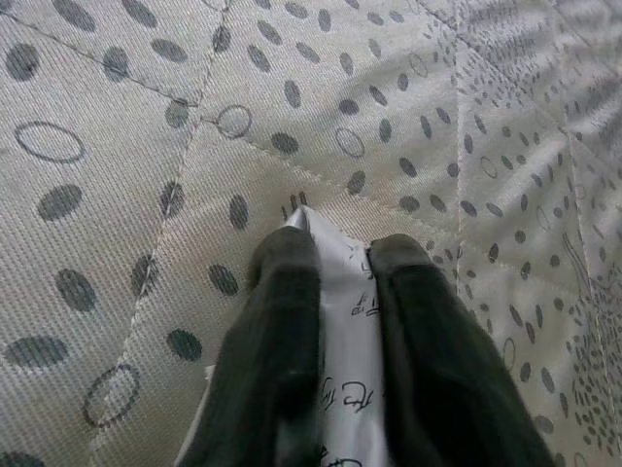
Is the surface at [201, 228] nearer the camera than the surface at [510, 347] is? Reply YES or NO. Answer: YES
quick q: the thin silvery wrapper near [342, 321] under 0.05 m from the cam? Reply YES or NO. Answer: NO
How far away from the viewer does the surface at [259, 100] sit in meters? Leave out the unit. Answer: 0.107
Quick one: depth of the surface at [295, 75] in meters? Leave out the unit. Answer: 0.117
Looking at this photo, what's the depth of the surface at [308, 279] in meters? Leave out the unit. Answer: 0.082
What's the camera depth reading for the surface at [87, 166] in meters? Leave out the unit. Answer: 0.080
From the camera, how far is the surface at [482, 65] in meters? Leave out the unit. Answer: 0.184
